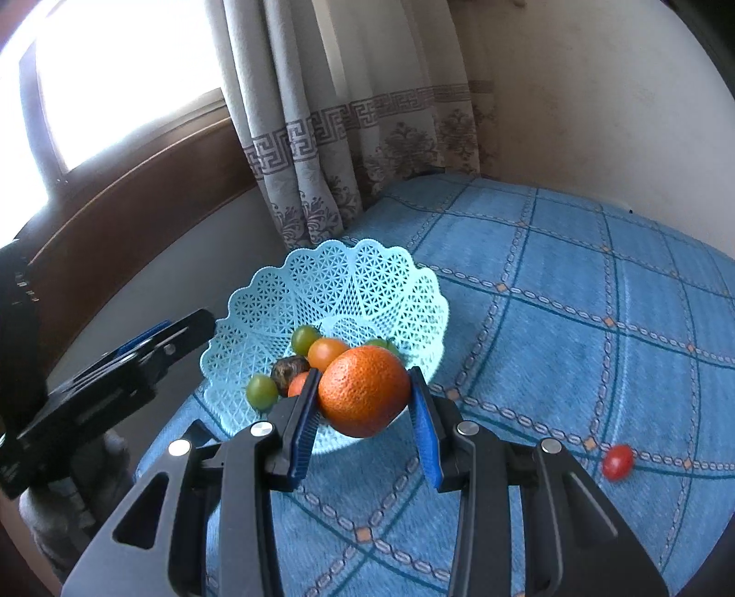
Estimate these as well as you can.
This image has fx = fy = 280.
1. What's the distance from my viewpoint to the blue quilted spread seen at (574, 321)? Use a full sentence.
The scene depth at the blue quilted spread seen at (574, 321) is 22 centimeters.
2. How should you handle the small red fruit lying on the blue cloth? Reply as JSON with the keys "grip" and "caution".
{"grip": "light", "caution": "close slowly so it isn't crushed or sent rolling"}
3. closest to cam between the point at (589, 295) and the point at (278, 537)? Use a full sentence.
Of the point at (589, 295) and the point at (278, 537), the camera is closer to the point at (278, 537).
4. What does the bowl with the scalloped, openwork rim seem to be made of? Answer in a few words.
Light blue plastic
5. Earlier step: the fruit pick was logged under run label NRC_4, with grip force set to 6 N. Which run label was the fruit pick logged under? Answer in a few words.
Run label NRC_4
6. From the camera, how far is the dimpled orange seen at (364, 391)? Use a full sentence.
The depth of the dimpled orange seen at (364, 391) is 10 centimeters.
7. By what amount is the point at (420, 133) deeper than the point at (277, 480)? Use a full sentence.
The range offset of the point at (420, 133) beyond the point at (277, 480) is 44 centimeters.
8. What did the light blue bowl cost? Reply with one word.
Unknown
